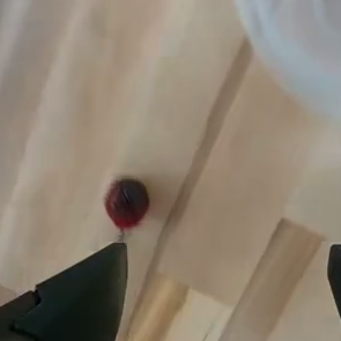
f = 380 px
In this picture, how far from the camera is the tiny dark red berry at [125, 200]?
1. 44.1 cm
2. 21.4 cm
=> 2
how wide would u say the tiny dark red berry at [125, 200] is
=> 2.6 cm
